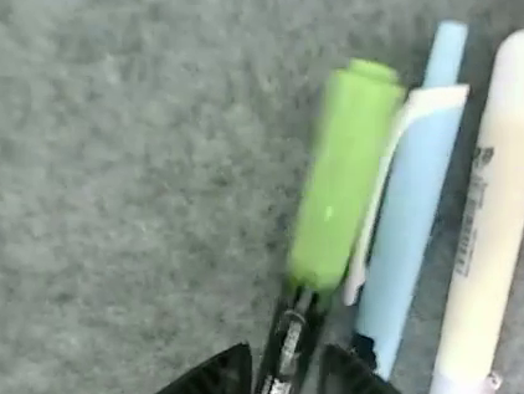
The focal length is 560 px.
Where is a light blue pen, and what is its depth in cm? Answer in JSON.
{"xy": [429, 121], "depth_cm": 11.0}
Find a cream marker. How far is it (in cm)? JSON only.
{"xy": [514, 126], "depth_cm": 11.1}
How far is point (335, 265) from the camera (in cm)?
12.1
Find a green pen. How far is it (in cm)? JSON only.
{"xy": [365, 92], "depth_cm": 10.6}
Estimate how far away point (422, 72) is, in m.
0.11
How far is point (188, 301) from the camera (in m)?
0.13
